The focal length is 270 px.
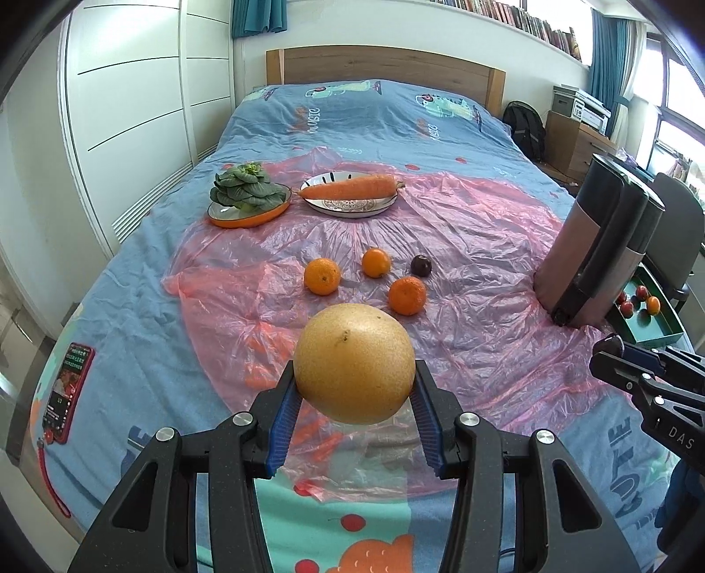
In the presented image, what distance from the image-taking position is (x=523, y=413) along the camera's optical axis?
0.22 metres

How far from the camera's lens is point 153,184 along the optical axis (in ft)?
2.70

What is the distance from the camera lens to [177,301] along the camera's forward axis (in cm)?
30.7

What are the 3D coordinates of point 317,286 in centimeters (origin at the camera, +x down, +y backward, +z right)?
(-1.3, -31.6, -4.2)

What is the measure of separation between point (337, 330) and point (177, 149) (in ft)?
4.43

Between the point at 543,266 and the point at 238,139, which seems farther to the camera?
the point at 238,139

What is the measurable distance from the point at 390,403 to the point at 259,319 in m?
0.23

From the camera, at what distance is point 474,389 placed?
238 mm

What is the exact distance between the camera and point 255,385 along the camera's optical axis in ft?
0.77

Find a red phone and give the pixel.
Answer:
(66, 392)

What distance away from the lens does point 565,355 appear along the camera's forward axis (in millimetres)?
254

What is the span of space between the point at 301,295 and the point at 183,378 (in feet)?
0.56

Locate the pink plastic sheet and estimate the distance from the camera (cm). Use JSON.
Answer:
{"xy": [463, 247], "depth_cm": 38.4}

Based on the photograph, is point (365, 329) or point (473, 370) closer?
point (365, 329)

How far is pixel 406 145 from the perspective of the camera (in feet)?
2.74

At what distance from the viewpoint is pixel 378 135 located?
35.62 inches

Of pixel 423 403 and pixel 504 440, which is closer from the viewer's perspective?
pixel 504 440

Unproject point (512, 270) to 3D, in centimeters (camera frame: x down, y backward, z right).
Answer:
(-4.3, -36.2, 24.4)

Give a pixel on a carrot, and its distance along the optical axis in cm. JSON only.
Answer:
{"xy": [353, 187], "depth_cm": 46.6}

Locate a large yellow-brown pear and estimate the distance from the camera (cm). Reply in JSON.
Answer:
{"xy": [355, 364], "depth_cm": 9.1}

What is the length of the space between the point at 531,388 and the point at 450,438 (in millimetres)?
242
